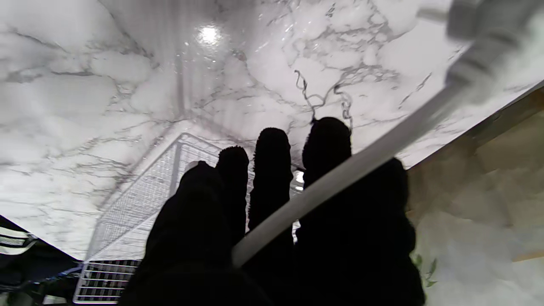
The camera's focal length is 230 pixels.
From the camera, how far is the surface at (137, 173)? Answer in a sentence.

In camera coordinates, the surface at (137, 173) has a depth of 13.8 in.

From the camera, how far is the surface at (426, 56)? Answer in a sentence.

In camera coordinates, the surface at (426, 56) has a depth of 8.6 in.

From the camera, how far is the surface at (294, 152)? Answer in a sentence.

In camera coordinates, the surface at (294, 152) has a depth of 13.4 in.

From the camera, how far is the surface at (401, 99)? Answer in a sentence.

In camera coordinates, the surface at (401, 99) has a depth of 10.4 in.

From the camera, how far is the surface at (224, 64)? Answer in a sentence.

In camera coordinates, the surface at (224, 64) has a depth of 8.2 in.

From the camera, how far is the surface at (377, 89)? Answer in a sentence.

In camera coordinates, the surface at (377, 89) has a depth of 9.8 in.

